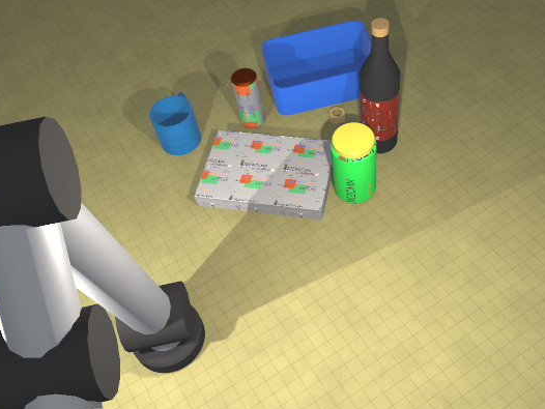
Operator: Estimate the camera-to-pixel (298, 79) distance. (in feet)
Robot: 4.7
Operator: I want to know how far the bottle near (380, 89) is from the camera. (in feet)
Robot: 3.7
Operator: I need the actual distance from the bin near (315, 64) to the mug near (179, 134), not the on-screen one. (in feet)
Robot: 1.2
